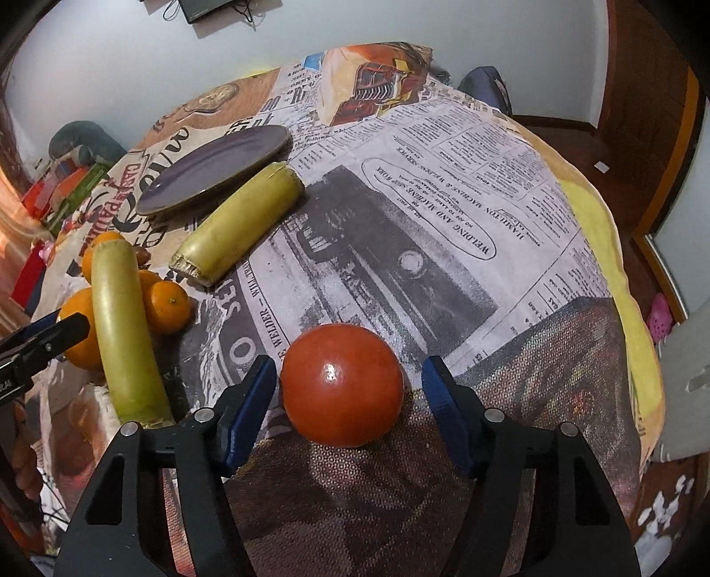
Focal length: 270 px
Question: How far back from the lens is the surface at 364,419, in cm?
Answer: Approximately 8.4 cm

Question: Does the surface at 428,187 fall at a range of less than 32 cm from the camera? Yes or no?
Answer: Yes

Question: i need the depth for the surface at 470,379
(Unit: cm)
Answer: Approximately 10.8 cm

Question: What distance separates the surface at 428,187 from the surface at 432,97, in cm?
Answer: Approximately 19.5 cm

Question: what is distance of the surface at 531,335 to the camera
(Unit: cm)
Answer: Approximately 10.9 cm

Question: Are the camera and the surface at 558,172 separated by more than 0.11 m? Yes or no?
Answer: Yes

